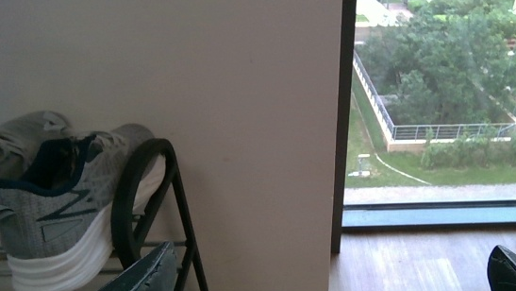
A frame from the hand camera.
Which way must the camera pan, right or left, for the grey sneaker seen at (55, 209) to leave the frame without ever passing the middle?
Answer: Right
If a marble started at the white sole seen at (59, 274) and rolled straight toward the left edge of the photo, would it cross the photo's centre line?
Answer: No
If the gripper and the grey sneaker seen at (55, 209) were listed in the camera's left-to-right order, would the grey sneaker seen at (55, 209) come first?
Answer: Yes
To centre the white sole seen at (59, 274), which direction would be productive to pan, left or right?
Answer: Left
